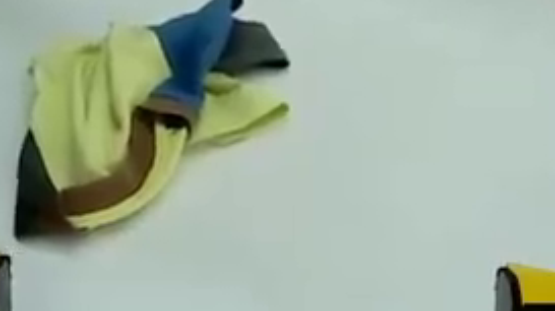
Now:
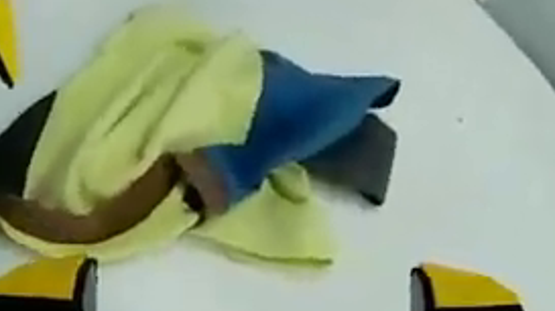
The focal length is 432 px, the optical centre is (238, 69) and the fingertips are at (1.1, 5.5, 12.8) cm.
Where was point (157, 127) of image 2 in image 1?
[114, 99]
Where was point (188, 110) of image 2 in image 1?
[124, 77]
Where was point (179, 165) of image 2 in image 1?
[148, 109]
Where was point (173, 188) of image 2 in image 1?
[154, 125]
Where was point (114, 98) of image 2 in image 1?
[72, 103]
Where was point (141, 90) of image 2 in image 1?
[84, 89]
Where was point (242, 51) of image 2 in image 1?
[127, 29]
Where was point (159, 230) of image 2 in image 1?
[169, 154]
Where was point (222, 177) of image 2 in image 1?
[179, 98]
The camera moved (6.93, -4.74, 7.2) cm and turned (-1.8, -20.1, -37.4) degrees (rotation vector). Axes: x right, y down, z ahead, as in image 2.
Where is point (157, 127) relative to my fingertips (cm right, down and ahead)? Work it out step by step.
Match in image 1: (114, 99)
Lens distortion: small
With the camera's turn undone = (114, 99) rotated by (1.8, 20.1, 37.4) degrees = (270, 54)
Shift in x = 270 - 157 = 113 px
Pixels from centre = 270 - 238 = 32 px
Depth = (focal length * move right - pixels from centre * move ahead) / shift = (432 * 6.93 - 32 * 7.2) / 113 = (2993.76 - 230.4) / 113 = 2763.36 / 113 = 24.5 cm
Right of the camera = (x - centre x) * depth / focal length = (157 - 238) * 24.5 / 432 = -4.6 cm
Down from the camera = (y - centre y) * depth / focal length = (127 - 69) * 24.5 / 432 = 3.3 cm
From the fingertips = (right, down, depth) - fingertips = (-4.6, 3.3, 24.5) - (1.1, 5.5, 12.8) = (-5.7, -2.2, 11.7) cm
Between the fingers? no
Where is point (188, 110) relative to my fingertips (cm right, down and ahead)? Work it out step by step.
Match in image 1: (124, 77)
Lens distortion: small
With the camera's turn undone = (124, 77) rotated by (1.8, 20.1, 37.4) degrees = (290, 43)
Shift in x = 290 - 188 = 102 px
Pixels from centre = 290 - 238 = 52 px
Depth = (focal length * move right - pixels from centre * move ahead) / shift = (432 * 6.93 - 52 * 7.2) / 102 = (2993.76 - 374.4) / 102 = 2619.36 / 102 = 25.7 cm
Right of the camera = (x - centre x) * depth / focal length = (188 - 238) * 25.7 / 432 = -3.0 cm
Down from the camera = (y - centre y) * depth / focal length = (110 - 69) * 25.7 / 432 = 2.4 cm
From the fingertips = (right, down, depth) - fingertips = (-3.0, 2.4, 25.7) - (1.1, 5.5, 12.8) = (-4.1, -3.1, 12.9) cm
Between the fingers? no
